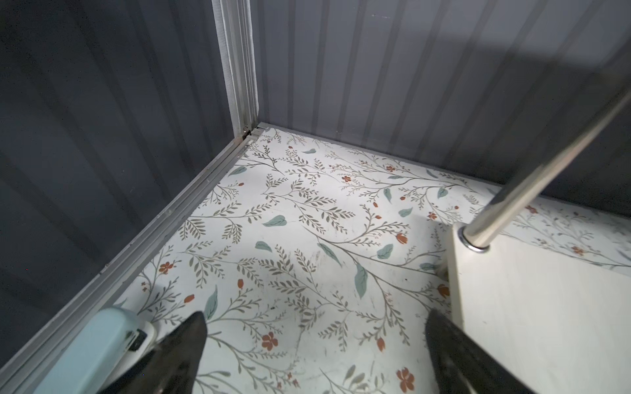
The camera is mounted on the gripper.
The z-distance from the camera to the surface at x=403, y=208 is fourteen inches.
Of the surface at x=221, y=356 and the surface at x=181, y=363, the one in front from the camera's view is the surface at x=181, y=363.
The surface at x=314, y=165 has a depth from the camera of fifteen inches.
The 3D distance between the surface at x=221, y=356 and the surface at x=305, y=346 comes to three inches.
